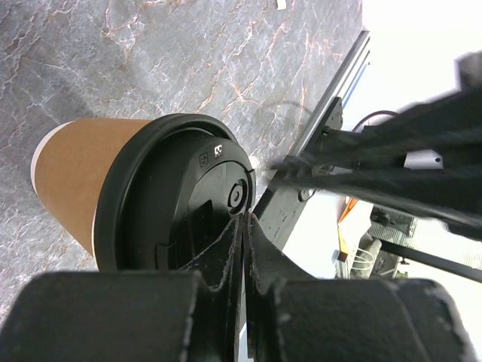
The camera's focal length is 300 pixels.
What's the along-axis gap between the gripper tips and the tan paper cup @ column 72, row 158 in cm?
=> 1.1 centimeters.
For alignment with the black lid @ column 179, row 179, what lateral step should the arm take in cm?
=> Left by 2.2 centimeters.
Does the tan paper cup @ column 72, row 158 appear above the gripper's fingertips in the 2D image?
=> Yep.
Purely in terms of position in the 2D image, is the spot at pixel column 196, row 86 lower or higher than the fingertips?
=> Higher.
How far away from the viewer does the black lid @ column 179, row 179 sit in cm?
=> 10.5 centimeters.
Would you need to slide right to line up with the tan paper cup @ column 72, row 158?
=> Nope.
